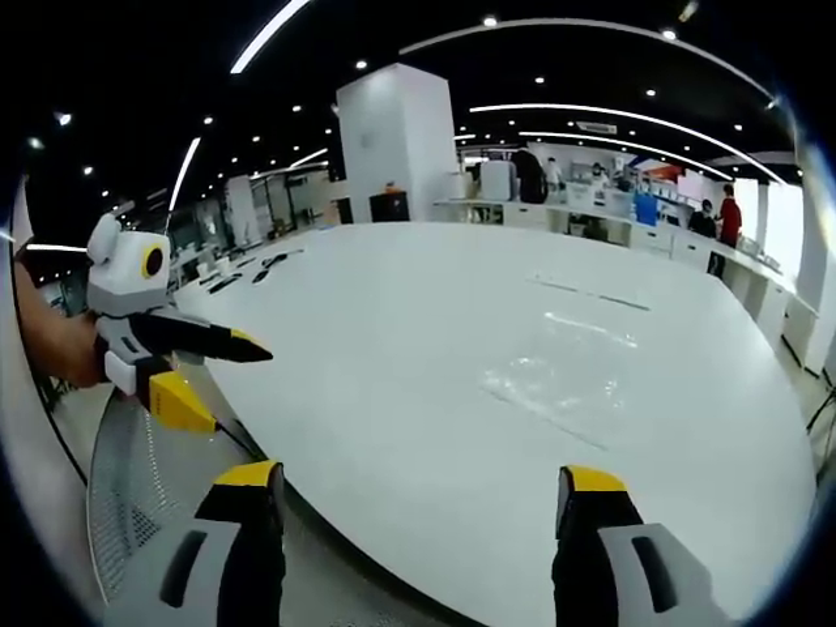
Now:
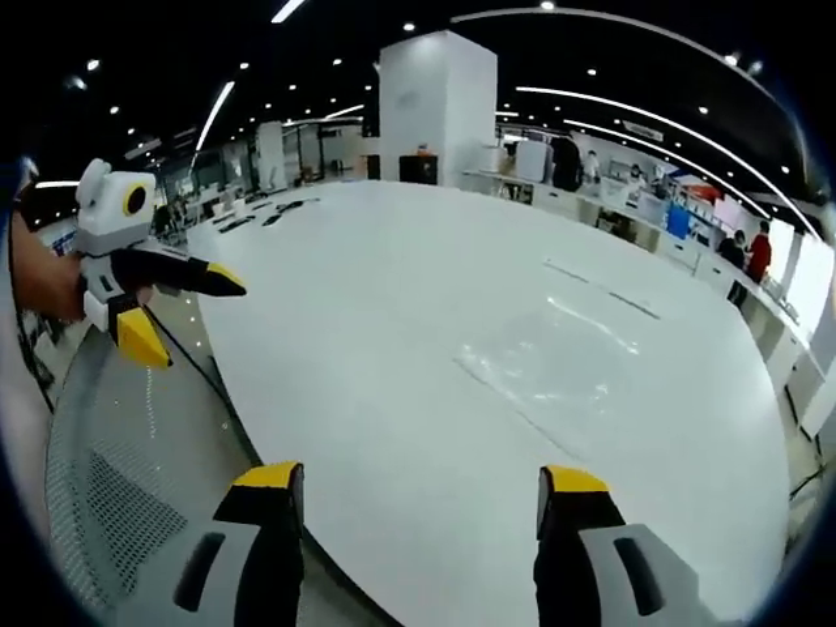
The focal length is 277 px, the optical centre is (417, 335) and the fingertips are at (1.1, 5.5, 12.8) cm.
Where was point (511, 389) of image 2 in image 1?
[534, 402]
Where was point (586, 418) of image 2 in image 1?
[607, 414]
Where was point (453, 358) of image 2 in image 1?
[479, 386]
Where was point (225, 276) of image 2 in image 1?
[250, 341]
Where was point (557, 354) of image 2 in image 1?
[566, 363]
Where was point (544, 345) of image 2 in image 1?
[552, 356]
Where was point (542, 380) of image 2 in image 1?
[560, 388]
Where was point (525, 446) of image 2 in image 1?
[557, 449]
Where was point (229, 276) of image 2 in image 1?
[253, 341]
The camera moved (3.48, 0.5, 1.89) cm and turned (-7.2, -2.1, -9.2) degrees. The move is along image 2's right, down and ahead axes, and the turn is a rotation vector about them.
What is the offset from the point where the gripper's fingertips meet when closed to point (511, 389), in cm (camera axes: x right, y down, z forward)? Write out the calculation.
Match in image 1: (534, 402)
Lens distortion: too large to triangulate
Depth by eye ≈ 26.7 cm
Right of the camera ≈ 9.5 cm
Down from the camera ≈ 5.6 cm
From the fingertips = (right, down, depth) - fingertips = (9.5, 5.6, 26.7) - (1.1, 5.5, 12.8) = (8.4, 0.1, 13.9) cm
Would the fingertips close on that exact spot? no
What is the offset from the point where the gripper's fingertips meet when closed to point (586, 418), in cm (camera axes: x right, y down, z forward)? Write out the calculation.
Match in image 1: (607, 414)
Lens distortion: too large to triangulate
Depth by eye ≈ 23.3 cm
Right of the camera ≈ 17.1 cm
Down from the camera ≈ 8.5 cm
From the fingertips = (right, down, depth) - fingertips = (17.1, 8.5, 23.3) - (1.1, 5.5, 12.8) = (16.0, 3.0, 10.5) cm
Would the fingertips close on that exact spot? no
